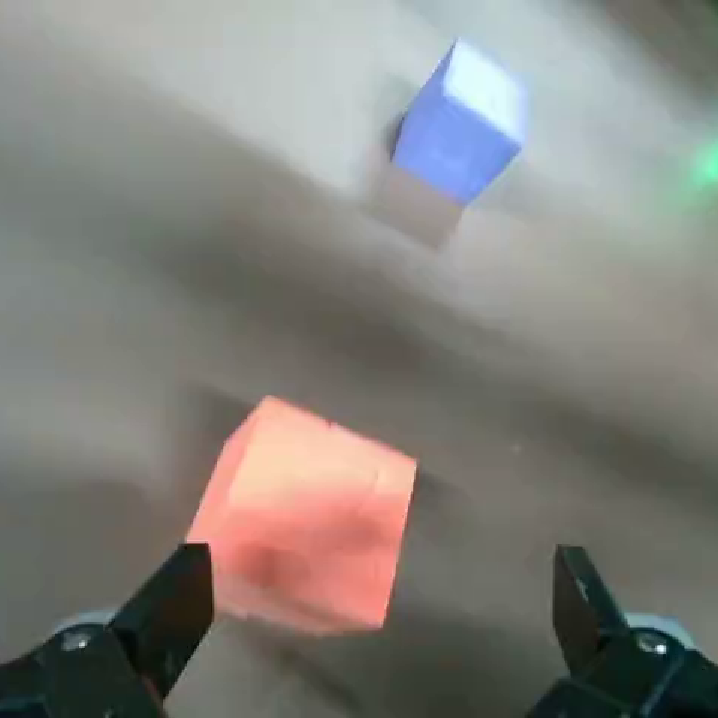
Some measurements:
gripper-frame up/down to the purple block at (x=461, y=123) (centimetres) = up: 16.7
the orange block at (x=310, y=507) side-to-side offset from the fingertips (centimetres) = left: 2.7
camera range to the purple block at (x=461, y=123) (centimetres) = 33.3
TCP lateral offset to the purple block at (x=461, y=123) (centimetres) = right: 3.0
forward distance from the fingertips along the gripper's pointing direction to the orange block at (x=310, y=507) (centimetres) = 3.5
